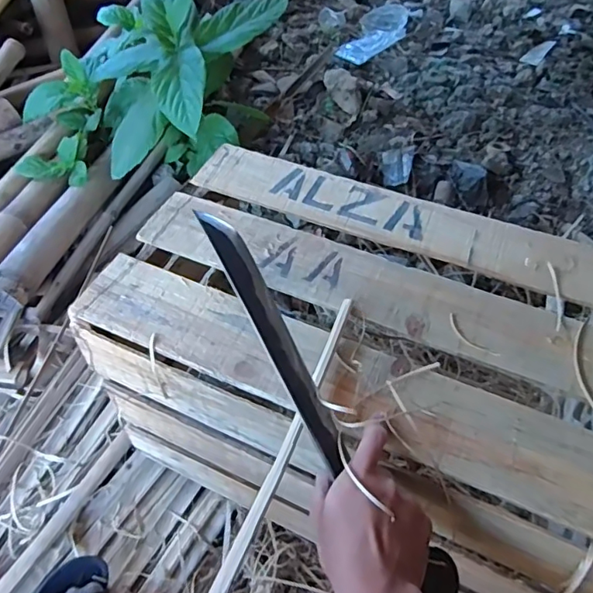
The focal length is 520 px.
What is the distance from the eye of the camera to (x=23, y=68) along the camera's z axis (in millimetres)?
1416

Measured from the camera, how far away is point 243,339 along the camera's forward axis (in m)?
0.538

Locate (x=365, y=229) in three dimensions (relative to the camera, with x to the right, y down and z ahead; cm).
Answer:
(8.5, -8.4, 64.5)

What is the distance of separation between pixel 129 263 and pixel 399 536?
397mm

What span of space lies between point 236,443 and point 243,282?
216mm

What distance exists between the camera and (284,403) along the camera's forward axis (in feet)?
1.627

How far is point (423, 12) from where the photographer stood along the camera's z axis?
5.894 feet

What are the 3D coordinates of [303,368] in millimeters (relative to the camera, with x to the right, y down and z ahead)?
(6, 66, 486)

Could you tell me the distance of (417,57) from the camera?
162.9cm

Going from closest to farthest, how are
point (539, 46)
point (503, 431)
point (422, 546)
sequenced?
point (422, 546)
point (503, 431)
point (539, 46)

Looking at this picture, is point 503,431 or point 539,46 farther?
point 539,46

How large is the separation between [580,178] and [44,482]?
131.6 cm

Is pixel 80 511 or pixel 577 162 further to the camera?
pixel 577 162

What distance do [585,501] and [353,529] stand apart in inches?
7.42

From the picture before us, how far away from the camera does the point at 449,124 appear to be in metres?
1.429

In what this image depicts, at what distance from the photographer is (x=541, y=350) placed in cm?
53.1

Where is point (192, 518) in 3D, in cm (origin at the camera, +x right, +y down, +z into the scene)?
(-15.3, 32.5, 78.2)

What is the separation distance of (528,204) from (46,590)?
120.6 centimetres

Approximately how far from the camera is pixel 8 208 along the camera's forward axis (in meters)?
1.008

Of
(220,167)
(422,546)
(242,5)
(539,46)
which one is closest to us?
(422,546)

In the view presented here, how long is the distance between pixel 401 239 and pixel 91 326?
37.2 centimetres

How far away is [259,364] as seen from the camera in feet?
1.708

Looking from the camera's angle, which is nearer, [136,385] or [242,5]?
[136,385]
